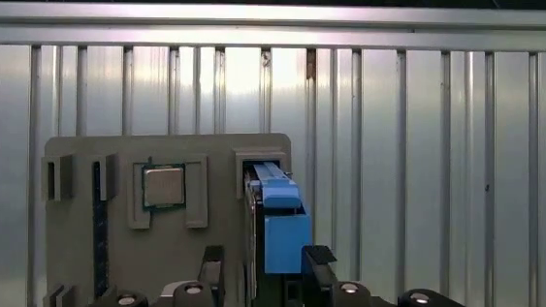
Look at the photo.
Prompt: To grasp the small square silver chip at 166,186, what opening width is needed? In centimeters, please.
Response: ~3.2 centimeters

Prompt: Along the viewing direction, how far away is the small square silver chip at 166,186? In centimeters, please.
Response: ~31.5 centimeters

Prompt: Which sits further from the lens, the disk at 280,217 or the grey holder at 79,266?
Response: The grey holder

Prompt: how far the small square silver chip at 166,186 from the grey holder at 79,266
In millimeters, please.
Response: ~102 millimeters

